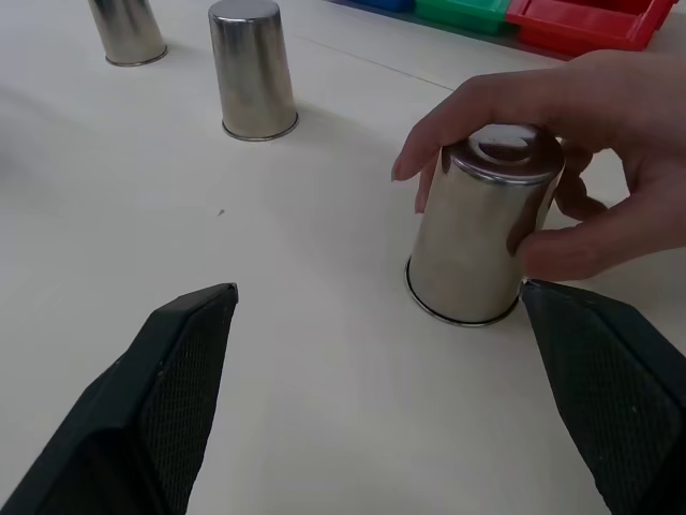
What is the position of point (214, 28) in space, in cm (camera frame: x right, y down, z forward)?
(-7.8, -14.7, 27.0)

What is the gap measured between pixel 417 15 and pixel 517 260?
0.41 m

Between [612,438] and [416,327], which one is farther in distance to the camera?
[416,327]

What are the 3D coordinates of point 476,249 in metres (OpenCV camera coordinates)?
(0.059, -0.003, 0.180)

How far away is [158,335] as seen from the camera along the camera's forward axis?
7.1 centimetres

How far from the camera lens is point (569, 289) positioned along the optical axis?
9.0cm

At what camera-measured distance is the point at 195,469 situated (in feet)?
0.24

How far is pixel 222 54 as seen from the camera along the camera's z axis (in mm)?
277

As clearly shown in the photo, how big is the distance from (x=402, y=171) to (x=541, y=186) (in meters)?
0.06

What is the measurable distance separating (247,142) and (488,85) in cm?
20.2

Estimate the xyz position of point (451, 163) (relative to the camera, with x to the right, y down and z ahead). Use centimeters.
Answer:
(4.5, -3.6, 16.6)

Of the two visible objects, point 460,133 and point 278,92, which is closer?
point 460,133

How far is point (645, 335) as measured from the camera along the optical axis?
6.8 centimetres

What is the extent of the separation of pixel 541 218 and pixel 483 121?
4.7 centimetres

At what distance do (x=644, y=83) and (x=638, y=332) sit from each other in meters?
0.11

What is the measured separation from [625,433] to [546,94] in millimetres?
127

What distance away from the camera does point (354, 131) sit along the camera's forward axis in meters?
0.33

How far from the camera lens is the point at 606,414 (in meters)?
0.07

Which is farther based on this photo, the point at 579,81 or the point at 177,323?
the point at 579,81

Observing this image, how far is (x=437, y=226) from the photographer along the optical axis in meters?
0.19

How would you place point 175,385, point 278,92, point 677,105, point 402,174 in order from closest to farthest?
point 175,385 < point 677,105 < point 402,174 < point 278,92

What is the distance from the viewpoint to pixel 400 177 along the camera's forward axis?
0.19 m

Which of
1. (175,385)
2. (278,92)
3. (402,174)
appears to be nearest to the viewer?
(175,385)
